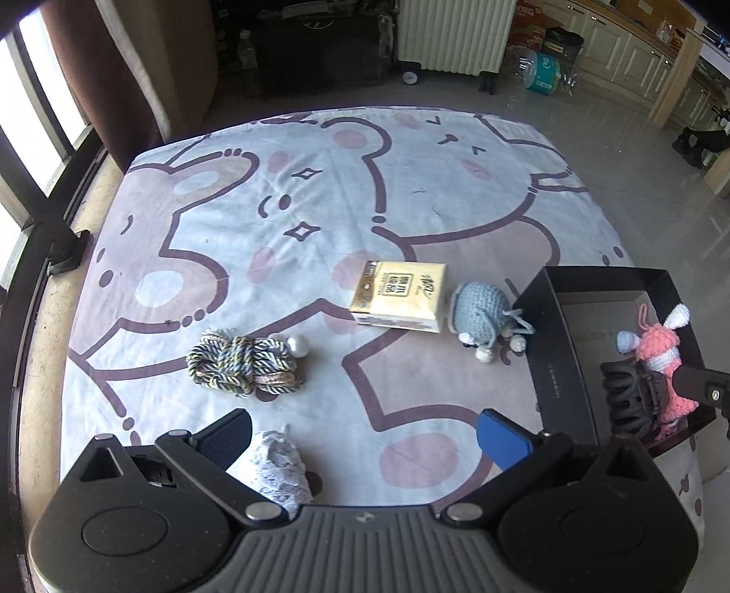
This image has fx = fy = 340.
Estimate the distance that separates the surface at (302, 337) and the surface at (198, 364). approx. 8.4 centimeters
Which has the larger distance to the camera, the surface at (259, 244) or the surface at (198, 364)? the surface at (259, 244)
what's the real distance the surface at (197, 160) to the surface at (259, 244) approx. 21.1 centimeters
For this image, determine the depth of the surface at (302, 337). approx. 25.3 centimeters
How much farther from the camera is the surface at (568, 399) than the surface at (149, 512)? approx. 16.6 centimeters
